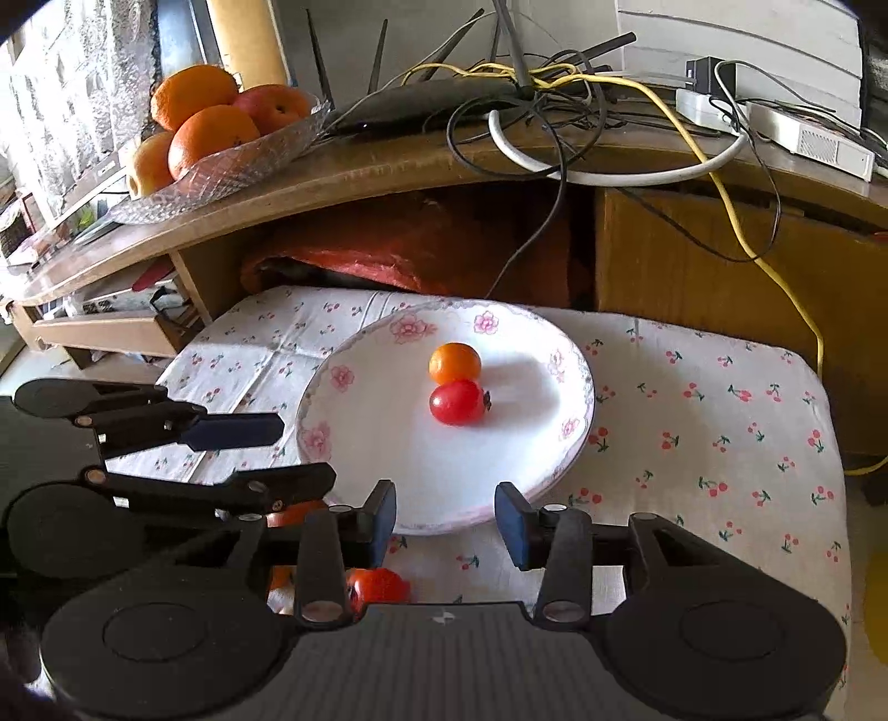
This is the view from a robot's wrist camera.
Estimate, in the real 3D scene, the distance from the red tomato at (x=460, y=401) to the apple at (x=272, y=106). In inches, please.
12.3
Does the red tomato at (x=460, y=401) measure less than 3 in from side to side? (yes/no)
Yes.
